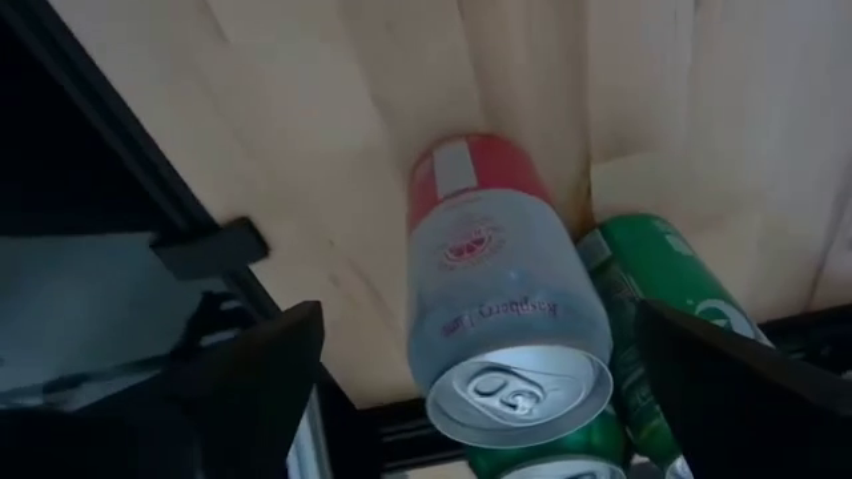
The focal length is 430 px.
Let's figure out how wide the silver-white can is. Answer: The silver-white can: about 0.058 meters.
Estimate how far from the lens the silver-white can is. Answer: The depth is 0.117 meters.
